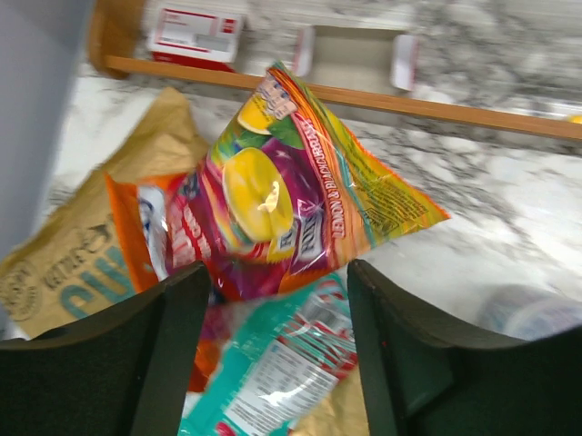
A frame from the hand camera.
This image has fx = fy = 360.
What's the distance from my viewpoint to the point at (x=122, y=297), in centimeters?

24.3

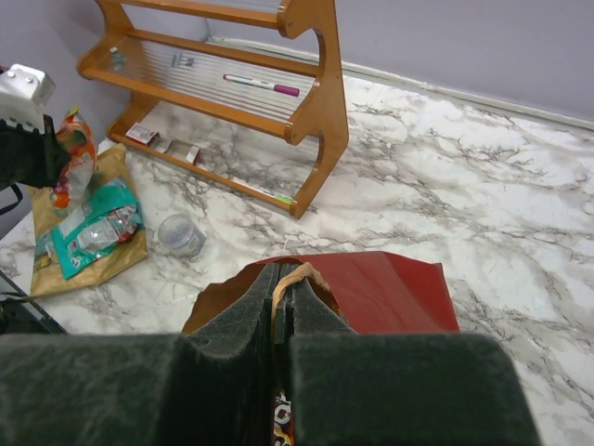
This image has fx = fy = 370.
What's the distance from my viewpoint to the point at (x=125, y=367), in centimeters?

3.3

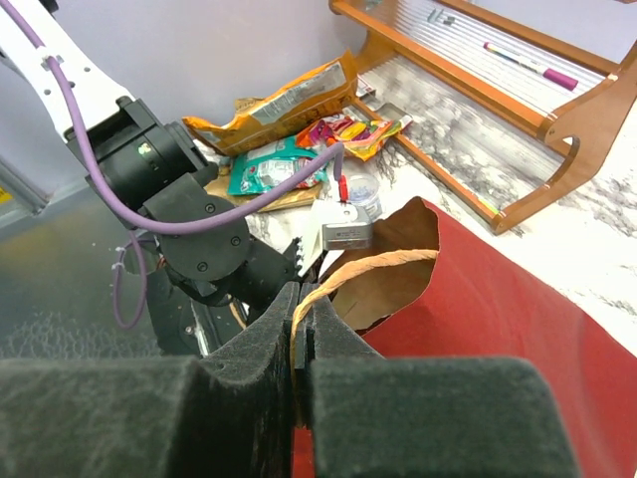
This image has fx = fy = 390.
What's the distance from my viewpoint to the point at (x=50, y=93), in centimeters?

29.8

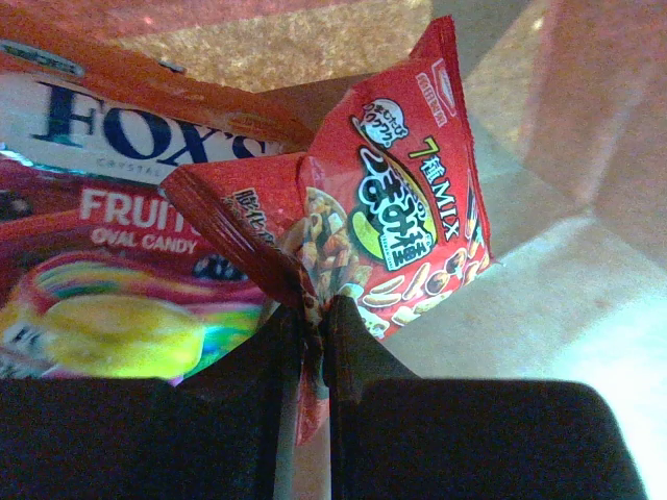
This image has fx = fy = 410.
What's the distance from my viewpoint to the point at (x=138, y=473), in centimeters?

2.9

